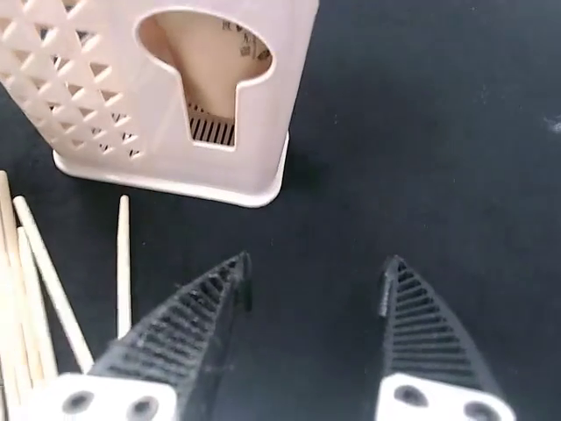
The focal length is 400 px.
[request] Which one is less deep in the scene, the point at [87, 109] or the point at [439, 62]? Tell me briefly.
[reply] The point at [87, 109], it seems.
[request] Let me check the distance from the point at [87, 109] to the point at [459, 403]. Tell me briefly.
[reply] My estimate is 17.7 cm.
[request] Estimate how far from the lens the point at [306, 164] is. Tell me briefly.
[reply] I'd estimate 25.0 cm.
[request] I'd like the distance from the camera to the point at [390, 96]. Tell me briefly.
[reply] The point at [390, 96] sits about 27.8 cm away.
[request] hey which is further back, the point at [327, 390] or the point at [459, 403]
Tell me briefly.
[reply] Looks like the point at [327, 390].
[request] How far away from the viewer does the point at [353, 202] sit? Tell me briefly.
[reply] The depth is 24.2 cm.
